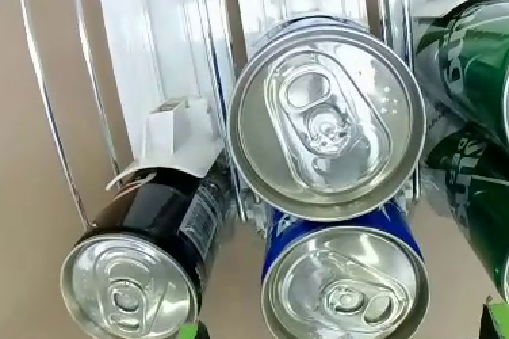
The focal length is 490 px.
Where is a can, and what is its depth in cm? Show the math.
Location: (328, 113)
Edges: (243, 69), (410, 175)
Apparent span = sqrt((410 - 243)**2 + (175 - 69)**2) = 198 px
Actual span ~ 5.1 cm
Depth = focal length * actual span / apparent span = 490 * 5.1 / 198 = 12.6 cm
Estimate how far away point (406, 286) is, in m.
0.144
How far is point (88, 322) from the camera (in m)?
0.169
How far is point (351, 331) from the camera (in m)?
0.150
